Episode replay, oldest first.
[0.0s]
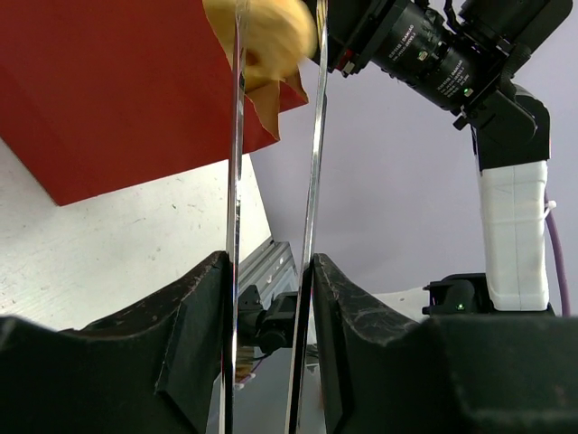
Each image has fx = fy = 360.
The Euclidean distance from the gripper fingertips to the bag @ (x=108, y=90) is 8.2 inches.
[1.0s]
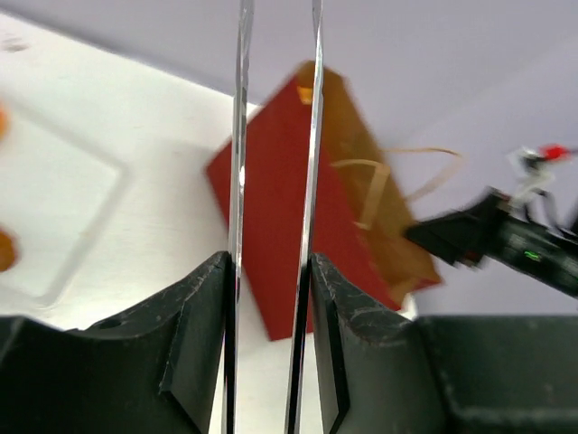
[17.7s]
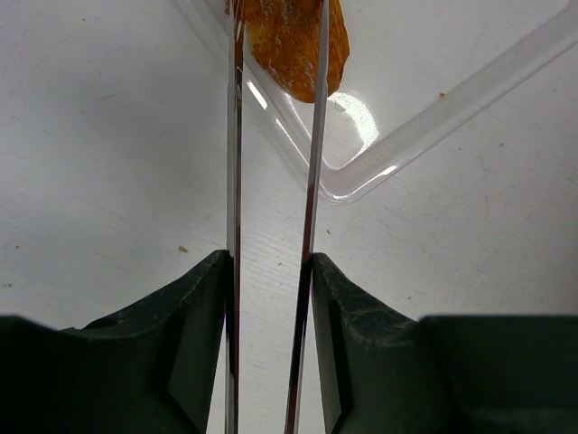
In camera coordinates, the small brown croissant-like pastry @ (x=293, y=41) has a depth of 8.2 inches.
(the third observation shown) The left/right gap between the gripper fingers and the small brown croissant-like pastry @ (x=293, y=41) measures 0.4 inches to the right.
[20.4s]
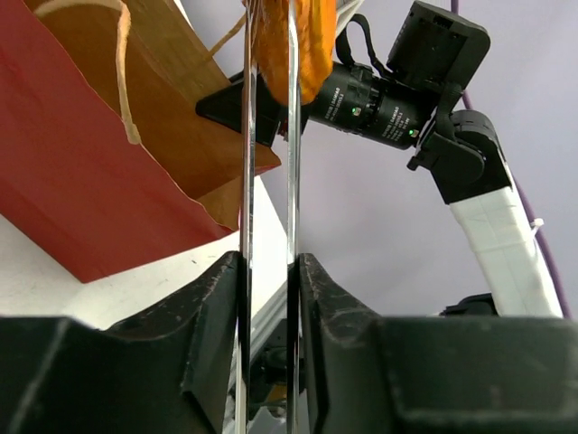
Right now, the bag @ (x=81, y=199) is 9.2 inches from the gripper tips.
